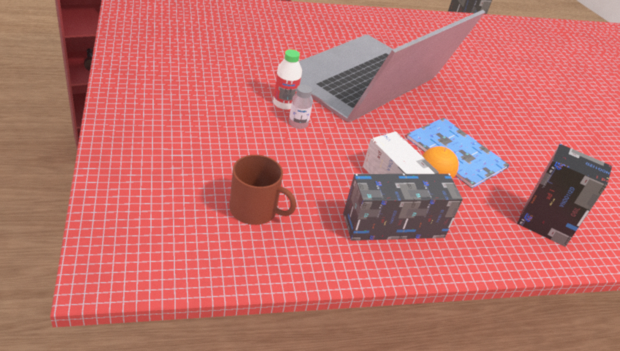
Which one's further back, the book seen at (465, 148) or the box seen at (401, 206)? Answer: The book
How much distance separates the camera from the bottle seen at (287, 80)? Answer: 1.20 meters
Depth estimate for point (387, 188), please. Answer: 0.96 meters
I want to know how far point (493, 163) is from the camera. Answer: 1.21 meters
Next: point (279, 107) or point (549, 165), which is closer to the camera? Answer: Point (549, 165)
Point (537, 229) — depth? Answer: 1.08 meters
